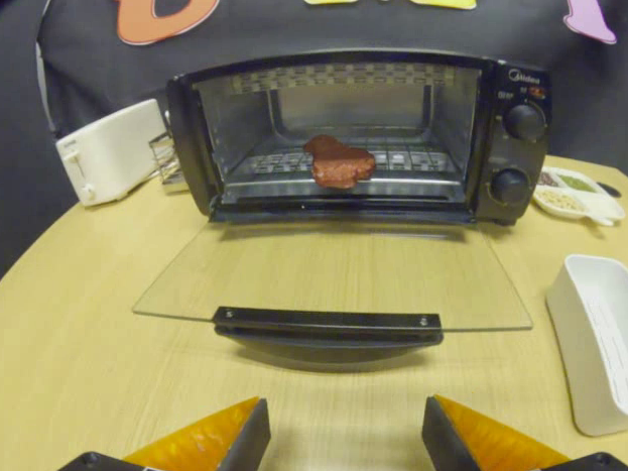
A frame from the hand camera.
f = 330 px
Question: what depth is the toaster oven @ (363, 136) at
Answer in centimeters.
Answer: roughly 44.9cm

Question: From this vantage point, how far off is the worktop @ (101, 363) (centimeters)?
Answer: roughly 19.8cm

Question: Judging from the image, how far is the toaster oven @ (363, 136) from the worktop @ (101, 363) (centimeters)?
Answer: roughly 44.5cm

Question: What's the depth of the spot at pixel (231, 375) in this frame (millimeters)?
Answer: roughly 185mm

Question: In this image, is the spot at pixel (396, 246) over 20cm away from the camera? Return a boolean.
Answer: true

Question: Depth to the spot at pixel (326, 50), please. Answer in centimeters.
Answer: roughly 22.4cm

